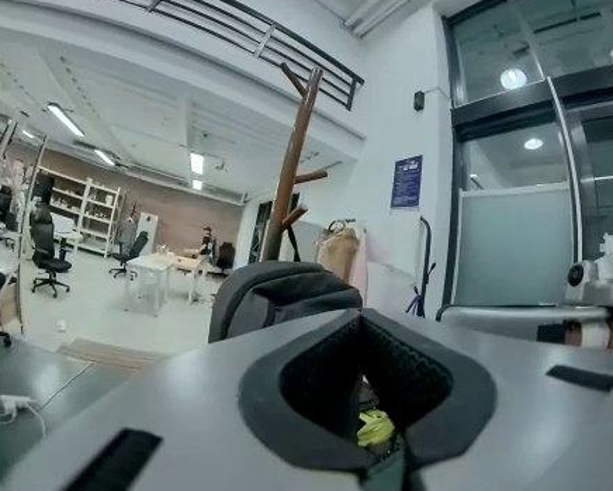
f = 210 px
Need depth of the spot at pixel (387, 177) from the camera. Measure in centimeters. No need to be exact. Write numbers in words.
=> one hundred eighty centimetres
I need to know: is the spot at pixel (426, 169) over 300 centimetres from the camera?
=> no
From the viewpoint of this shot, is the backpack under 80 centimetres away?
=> yes
